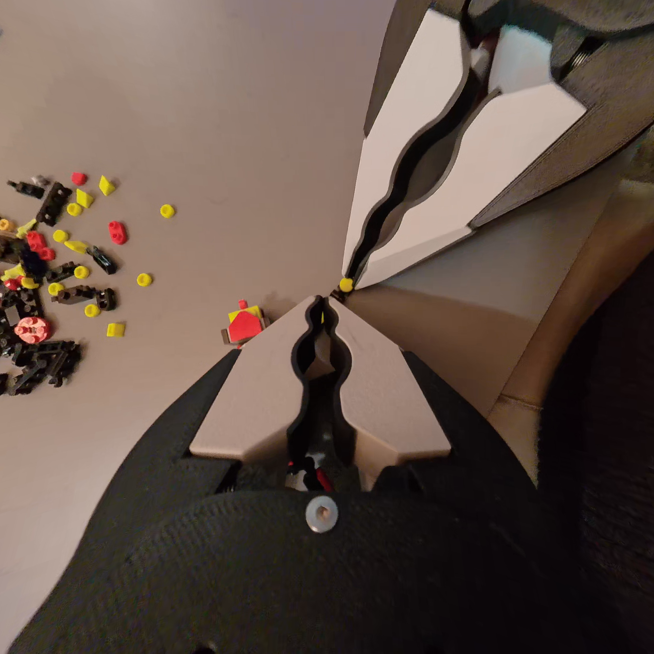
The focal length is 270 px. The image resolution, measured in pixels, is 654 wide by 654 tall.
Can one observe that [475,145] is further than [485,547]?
Yes

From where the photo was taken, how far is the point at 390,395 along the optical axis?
79 millimetres

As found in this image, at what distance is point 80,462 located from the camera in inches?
6.33

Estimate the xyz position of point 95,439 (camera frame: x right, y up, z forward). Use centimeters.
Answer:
(-13.6, -6.7, 16.2)

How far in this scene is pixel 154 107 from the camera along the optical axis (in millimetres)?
190

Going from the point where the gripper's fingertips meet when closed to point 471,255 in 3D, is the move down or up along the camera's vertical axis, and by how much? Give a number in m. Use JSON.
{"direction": "up", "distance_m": 0.027}

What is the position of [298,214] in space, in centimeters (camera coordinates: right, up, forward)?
(-1.8, 7.0, 17.0)

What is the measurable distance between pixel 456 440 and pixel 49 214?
0.864 ft

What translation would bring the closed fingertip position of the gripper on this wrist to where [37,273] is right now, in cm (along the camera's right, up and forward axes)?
(-18.4, 2.0, 2.2)

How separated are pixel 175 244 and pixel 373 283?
0.128 m

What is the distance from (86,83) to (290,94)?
0.498 ft

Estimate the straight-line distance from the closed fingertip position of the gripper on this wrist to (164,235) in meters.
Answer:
0.116

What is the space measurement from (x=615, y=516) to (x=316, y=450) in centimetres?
12.6

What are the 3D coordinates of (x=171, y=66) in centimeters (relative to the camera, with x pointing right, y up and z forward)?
(-10.9, 18.3, 19.3)

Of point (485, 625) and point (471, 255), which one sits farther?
point (471, 255)

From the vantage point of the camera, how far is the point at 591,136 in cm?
7.8

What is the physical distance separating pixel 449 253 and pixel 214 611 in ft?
0.555

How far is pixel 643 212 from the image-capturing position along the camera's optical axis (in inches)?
6.06

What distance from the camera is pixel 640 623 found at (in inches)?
3.81

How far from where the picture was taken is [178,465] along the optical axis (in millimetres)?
62

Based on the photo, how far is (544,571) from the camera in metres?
0.047

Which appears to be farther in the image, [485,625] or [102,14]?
[102,14]

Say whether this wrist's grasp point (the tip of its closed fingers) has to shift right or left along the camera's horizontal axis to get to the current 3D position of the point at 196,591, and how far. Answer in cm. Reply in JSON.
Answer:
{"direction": "left", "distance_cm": 2.0}

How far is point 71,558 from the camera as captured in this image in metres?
0.155

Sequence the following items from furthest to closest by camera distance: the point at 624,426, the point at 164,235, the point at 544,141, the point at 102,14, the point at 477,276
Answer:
the point at 102,14 → the point at 164,235 → the point at 477,276 → the point at 624,426 → the point at 544,141

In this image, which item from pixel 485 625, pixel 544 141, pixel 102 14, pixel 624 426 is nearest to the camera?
pixel 485 625

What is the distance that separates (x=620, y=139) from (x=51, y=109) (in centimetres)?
32.2
